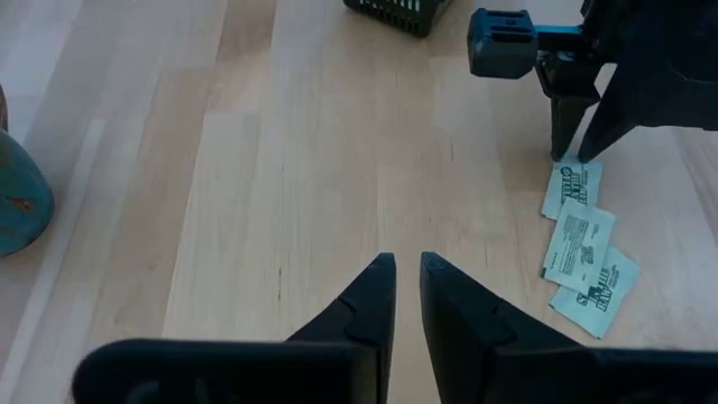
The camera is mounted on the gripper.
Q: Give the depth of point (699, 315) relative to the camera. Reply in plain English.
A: The distance between the lens and point (699, 315) is 23.3 centimetres.
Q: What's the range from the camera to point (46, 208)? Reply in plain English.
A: Looking through the camera, point (46, 208) is about 25.6 centimetres away.
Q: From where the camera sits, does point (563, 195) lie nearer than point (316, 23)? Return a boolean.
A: True
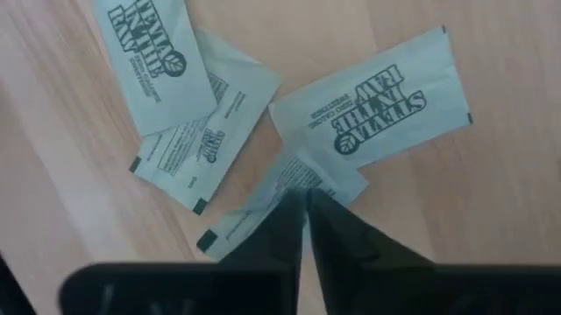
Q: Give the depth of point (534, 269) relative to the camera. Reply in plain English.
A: The distance between the lens and point (534, 269) is 3.6 centimetres.
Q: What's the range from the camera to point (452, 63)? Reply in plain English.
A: Looking through the camera, point (452, 63) is about 9.2 centimetres away.
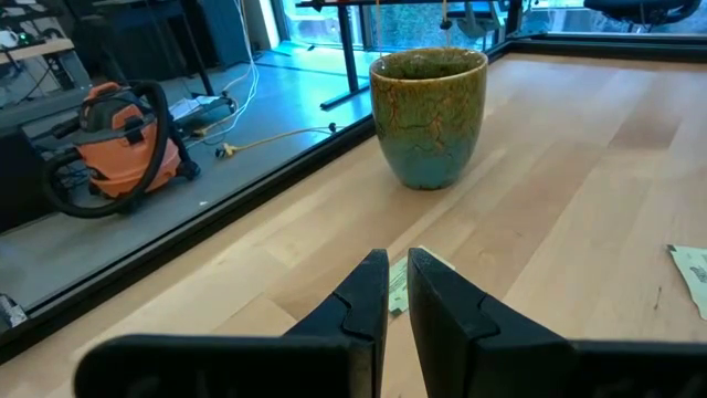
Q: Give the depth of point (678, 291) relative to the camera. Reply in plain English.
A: The distance between the lens and point (678, 291) is 22.3 centimetres.
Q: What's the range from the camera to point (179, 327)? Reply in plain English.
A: Looking through the camera, point (179, 327) is about 25.2 centimetres away.
